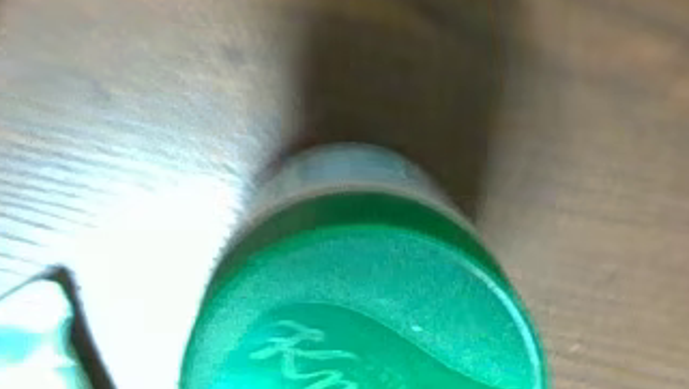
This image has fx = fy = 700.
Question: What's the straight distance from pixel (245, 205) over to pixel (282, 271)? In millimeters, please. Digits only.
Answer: 83

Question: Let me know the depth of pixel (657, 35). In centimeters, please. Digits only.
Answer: 19

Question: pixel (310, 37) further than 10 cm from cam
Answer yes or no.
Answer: Yes.

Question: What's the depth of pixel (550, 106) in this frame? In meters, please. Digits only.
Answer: 0.20

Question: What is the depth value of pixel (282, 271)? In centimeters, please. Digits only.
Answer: 12

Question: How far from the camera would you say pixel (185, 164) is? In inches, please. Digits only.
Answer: 8

